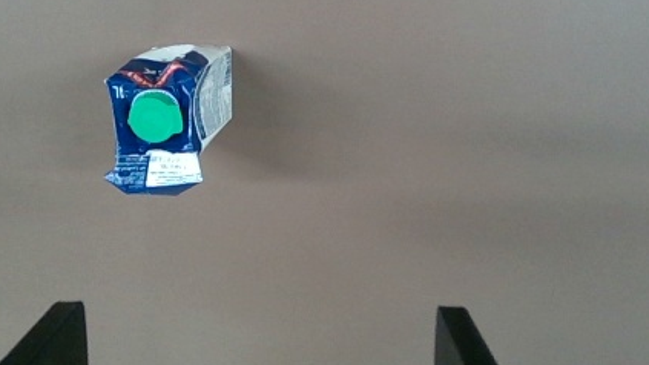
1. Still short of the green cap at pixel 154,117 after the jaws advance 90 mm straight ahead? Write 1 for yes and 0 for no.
1
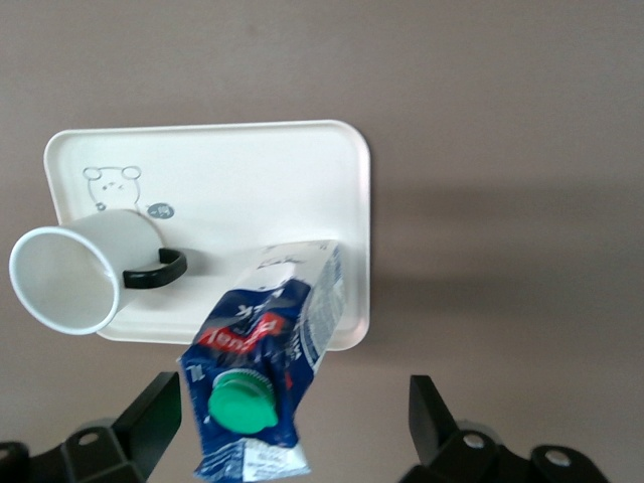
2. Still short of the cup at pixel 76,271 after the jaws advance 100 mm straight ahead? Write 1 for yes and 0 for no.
1
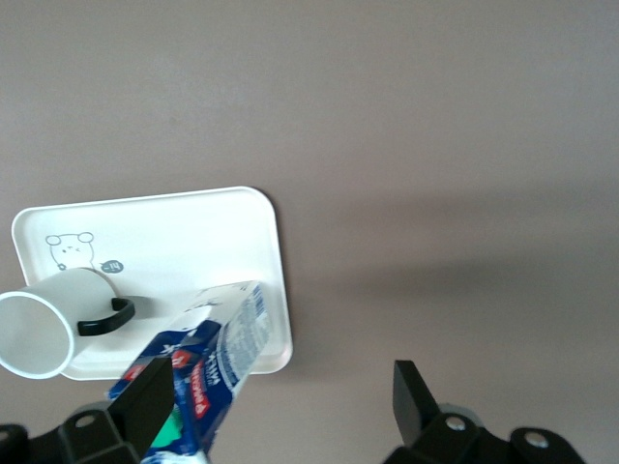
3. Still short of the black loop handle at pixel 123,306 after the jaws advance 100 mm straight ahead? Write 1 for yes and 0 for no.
1
